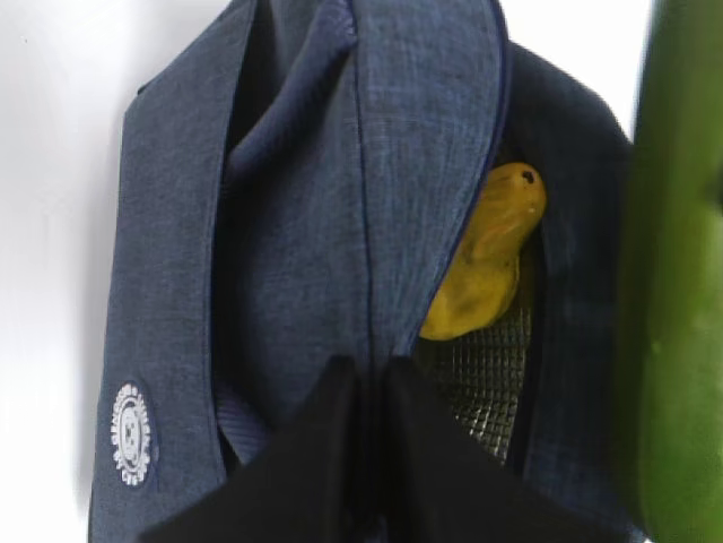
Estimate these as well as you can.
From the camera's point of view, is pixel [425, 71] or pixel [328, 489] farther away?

Between pixel [328, 489] and pixel [425, 71], the object deeper in the scene is pixel [425, 71].

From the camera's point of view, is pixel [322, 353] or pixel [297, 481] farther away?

Between pixel [297, 481] and pixel [322, 353], the object deeper in the scene is pixel [322, 353].

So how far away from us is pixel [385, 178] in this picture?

The camera sees pixel [385, 178] at a depth of 0.113 meters.

